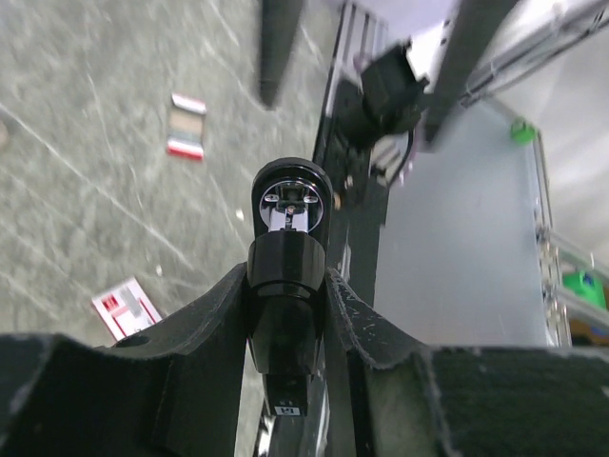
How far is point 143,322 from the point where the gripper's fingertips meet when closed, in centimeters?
22.6

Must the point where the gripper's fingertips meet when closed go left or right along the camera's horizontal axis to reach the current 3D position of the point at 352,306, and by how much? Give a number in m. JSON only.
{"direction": "right", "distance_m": 0.019}

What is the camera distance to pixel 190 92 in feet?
1.414

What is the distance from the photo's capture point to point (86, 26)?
39.1 centimetres

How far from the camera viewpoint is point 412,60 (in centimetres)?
40.1

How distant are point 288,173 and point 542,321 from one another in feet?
2.221

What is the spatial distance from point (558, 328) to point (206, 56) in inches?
28.59

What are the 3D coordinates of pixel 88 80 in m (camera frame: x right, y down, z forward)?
(-0.218, -0.153, 0.375)

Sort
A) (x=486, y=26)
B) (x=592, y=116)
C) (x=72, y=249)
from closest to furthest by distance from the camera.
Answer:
1. (x=486, y=26)
2. (x=72, y=249)
3. (x=592, y=116)

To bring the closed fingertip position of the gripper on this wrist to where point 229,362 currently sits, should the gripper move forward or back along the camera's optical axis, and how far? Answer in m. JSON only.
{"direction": "back", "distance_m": 0.042}

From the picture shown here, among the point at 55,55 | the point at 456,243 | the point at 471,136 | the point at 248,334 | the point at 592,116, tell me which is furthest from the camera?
the point at 592,116

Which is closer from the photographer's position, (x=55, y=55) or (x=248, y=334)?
(x=248, y=334)

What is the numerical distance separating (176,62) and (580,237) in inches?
47.08

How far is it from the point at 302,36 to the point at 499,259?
490mm

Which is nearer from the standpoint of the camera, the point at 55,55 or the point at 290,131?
the point at 55,55

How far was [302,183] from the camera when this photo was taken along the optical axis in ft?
0.528

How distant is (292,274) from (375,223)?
16.02 inches

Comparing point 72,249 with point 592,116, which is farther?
point 592,116

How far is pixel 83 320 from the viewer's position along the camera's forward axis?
1.015 ft

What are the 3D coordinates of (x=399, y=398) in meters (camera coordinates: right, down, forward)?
(0.013, 0.022, 0.049)

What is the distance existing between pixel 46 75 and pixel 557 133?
1.025 m

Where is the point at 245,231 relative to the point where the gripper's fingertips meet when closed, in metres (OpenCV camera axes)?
(-0.057, -0.017, 0.263)

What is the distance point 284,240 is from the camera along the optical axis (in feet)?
0.411

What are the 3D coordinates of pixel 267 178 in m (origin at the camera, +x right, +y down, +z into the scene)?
(-0.015, -0.023, 0.162)

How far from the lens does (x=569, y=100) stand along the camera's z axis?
82.8 cm

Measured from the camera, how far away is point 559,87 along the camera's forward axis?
81.0 centimetres

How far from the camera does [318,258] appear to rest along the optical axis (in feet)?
0.420
